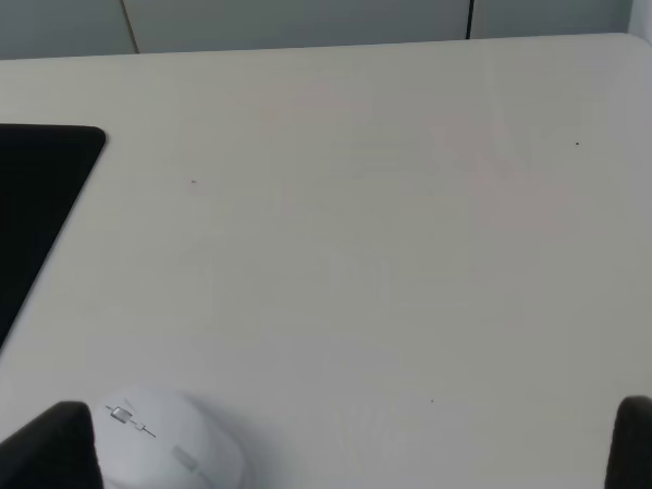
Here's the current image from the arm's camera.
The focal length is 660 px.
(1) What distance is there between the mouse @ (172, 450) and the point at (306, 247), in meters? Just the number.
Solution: 0.182
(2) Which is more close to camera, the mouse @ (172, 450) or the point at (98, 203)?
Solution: mouse @ (172, 450)
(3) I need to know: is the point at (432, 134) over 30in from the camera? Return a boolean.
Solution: False
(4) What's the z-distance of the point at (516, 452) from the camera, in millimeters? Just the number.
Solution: 377
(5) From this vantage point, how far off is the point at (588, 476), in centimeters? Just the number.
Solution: 36.7
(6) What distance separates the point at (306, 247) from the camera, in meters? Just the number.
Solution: 0.479
